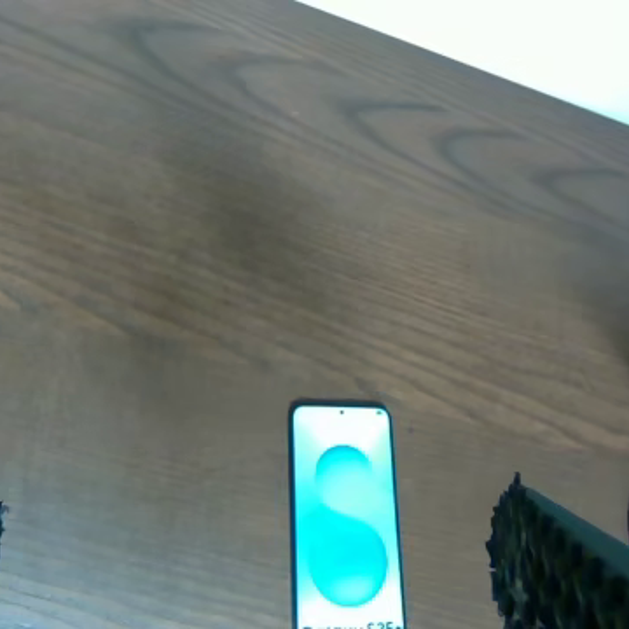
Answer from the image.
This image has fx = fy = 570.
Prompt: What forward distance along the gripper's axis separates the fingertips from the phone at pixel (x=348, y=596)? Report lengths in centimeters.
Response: 17.8 cm

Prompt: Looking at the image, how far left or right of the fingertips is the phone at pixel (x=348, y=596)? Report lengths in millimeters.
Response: 63 mm right

